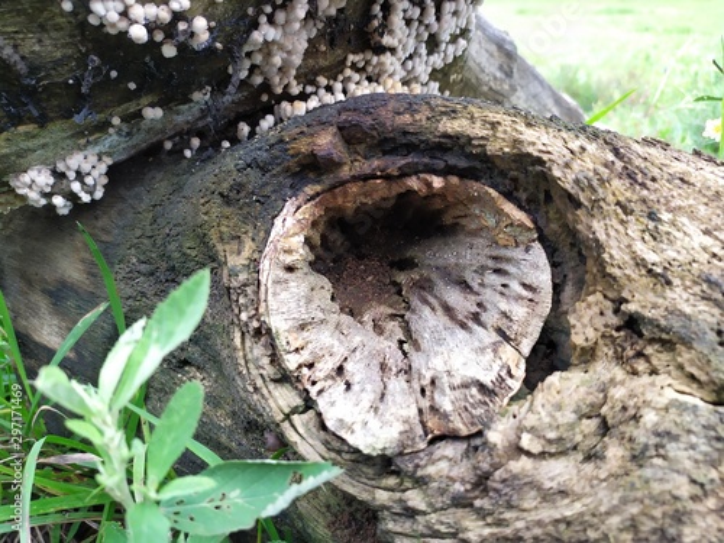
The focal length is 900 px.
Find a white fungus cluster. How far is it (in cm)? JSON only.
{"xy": [64, 181], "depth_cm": 38.0}
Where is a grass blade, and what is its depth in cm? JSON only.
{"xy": [106, 281], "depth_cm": 39.2}
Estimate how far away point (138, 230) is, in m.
0.401
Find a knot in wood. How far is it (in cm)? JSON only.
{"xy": [406, 306], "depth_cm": 36.7}
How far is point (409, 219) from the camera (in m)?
0.388
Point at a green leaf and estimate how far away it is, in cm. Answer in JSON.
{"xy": [243, 494], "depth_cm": 27.6}
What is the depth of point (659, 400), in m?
0.302
